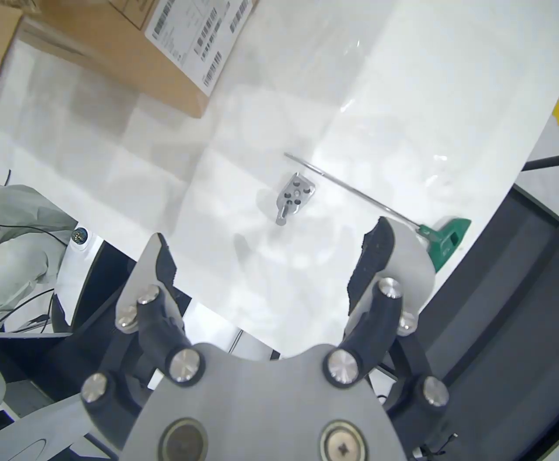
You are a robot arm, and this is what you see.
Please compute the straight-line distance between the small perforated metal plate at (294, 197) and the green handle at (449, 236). around 15.1 cm
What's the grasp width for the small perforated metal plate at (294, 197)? around 2.4 cm
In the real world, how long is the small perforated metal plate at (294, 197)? around 5.0 cm
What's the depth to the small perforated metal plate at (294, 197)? around 20.7 cm
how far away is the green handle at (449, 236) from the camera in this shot around 18.3 cm
